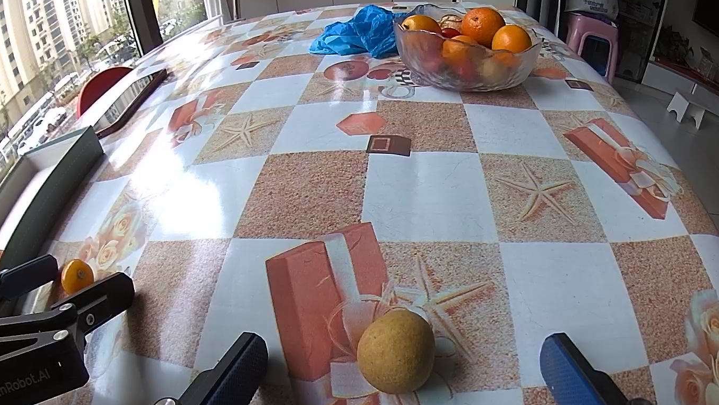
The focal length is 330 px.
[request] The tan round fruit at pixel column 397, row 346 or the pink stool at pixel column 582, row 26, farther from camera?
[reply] the pink stool
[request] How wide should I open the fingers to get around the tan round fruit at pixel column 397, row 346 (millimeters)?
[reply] about 24 mm
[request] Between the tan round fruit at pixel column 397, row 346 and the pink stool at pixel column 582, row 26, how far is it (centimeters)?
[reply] about 170.8 cm
